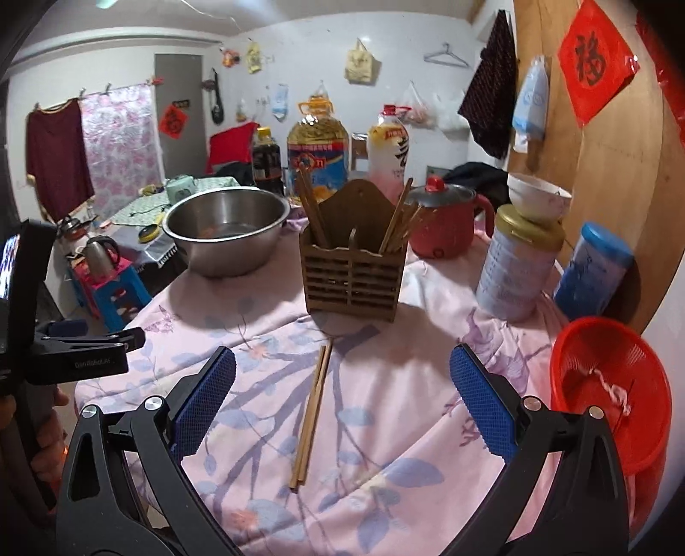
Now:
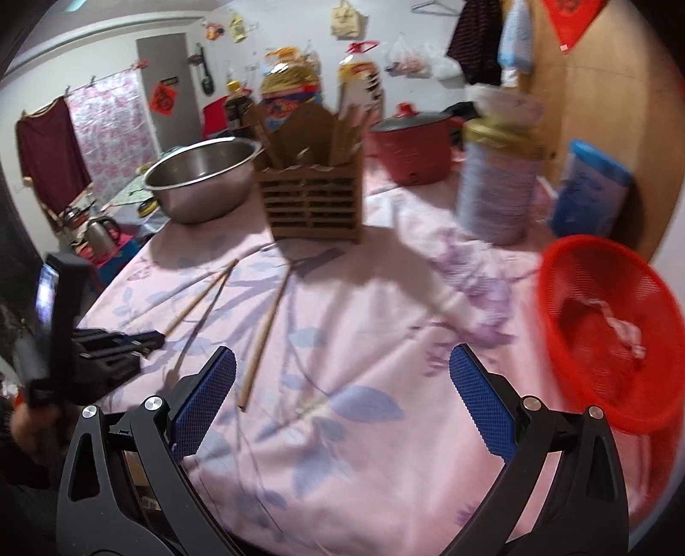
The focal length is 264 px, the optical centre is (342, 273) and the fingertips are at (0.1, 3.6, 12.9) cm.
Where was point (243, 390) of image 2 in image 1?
[300, 465]
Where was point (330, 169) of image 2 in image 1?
[379, 255]
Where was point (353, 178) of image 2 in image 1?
[399, 265]
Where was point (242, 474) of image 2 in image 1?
[313, 541]
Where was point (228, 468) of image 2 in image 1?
[298, 537]
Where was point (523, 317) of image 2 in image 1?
[534, 390]
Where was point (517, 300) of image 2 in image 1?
[529, 375]
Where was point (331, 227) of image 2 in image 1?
[369, 306]
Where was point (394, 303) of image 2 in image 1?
[430, 382]
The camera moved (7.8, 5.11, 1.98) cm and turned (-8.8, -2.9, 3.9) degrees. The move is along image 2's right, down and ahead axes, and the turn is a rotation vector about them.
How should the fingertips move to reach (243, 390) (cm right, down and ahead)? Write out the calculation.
In image 1: (300, 465)
Lens distortion: too large to triangulate
Estimated depth ≈ 22.9 cm
Right of the camera ≈ -9.8 cm
Down from the camera ≈ 11.6 cm
From the fingertips = (right, down, depth) - fingertips = (-9.8, 11.6, 22.9) - (0.1, 3.6, 12.9) = (-9.9, 8.0, 10.0) cm
If I closed now, would that point be between the fingertips? no
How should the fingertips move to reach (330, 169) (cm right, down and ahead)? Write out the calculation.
In image 1: (379, 255)
Lens distortion: small
With the camera's turn undone = (379, 255) rotated by (8.8, 2.9, -3.9) degrees = (391, 210)
Parallax in x = 391 - 330 = 61 px
Pixels from centre = 391 - 342 = 49 px
Depth = (focal length * move right - pixels from centre * move ahead) / parallax = (264 * 7.8 - 49 * 1.98) / 61 = (2059.2 - 97.02) / 61 = 1962.18 / 61 = 32.2 cm
Right of the camera ≈ -1.6 cm
Down from the camera ≈ -13.4 cm
From the fingertips = (right, down, depth) - fingertips = (-1.6, -13.4, 32.2) - (0.1, 3.6, 12.9) = (-1.7, -17.0, 19.3) cm
If I closed now, would that point be between the fingertips? no
